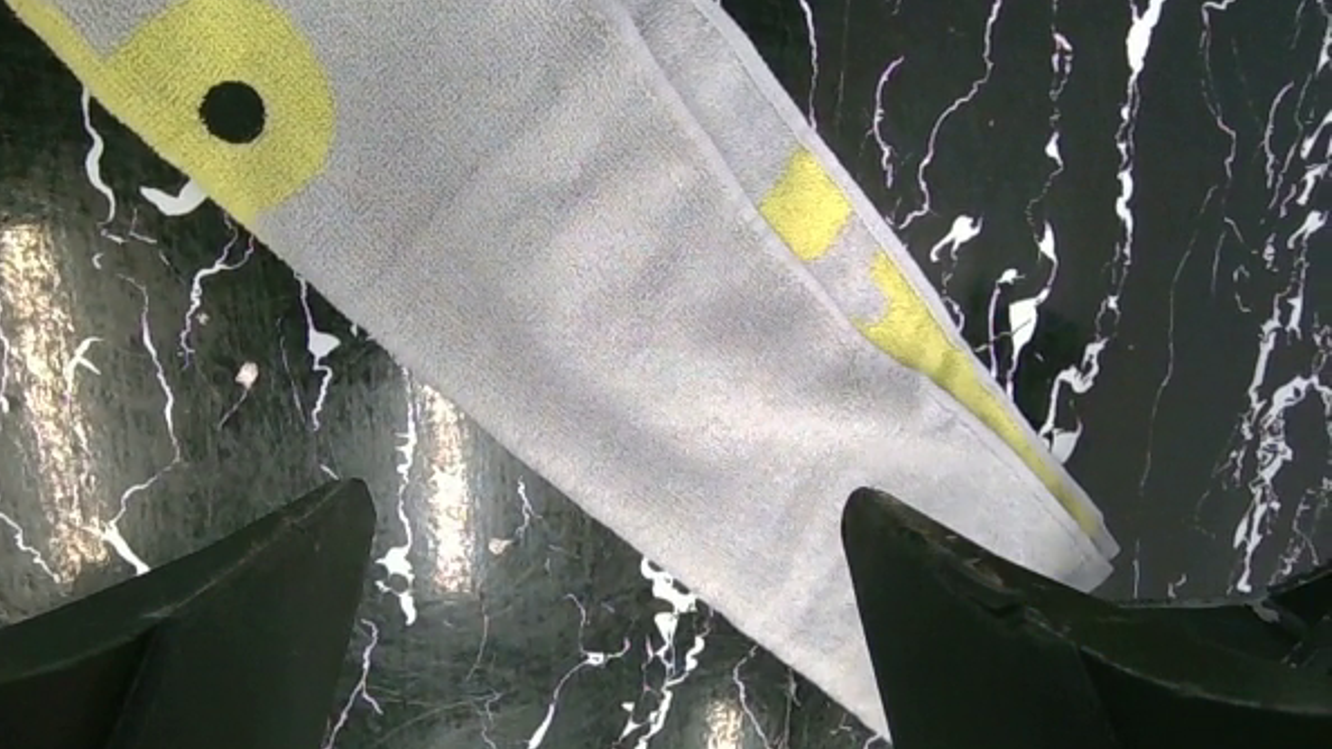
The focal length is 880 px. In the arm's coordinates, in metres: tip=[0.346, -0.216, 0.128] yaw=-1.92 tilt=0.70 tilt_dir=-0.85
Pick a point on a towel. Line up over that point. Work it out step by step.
Towel: pixel (442, 66)
Where the gripper would land: (460, 364)
Offset right in the picture ~ -0.002 m
Offset up in the picture ~ 0.081 m
Picture right, in the arm's axes = (cos(yaw), sin(yaw)) = (cos(-1.92), sin(-1.92)) = (-0.342, -0.940)
Picture up, in the arm's axes = (-sin(yaw), cos(yaw)) = (0.940, -0.342)
Move = offset right * picture right + offset up * picture up = -0.002 * (-0.342, -0.940) + 0.081 * (0.940, -0.342) = (0.077, -0.026) m
New position = tip + move = (0.346, -0.216) + (0.077, -0.026) = (0.423, -0.242) m
Length of the move = sqrt(0.077**2 + (-0.026)**2) = 0.081 m
Already lined up (within 0.02 m)? 0.081 >= 0.02, so no
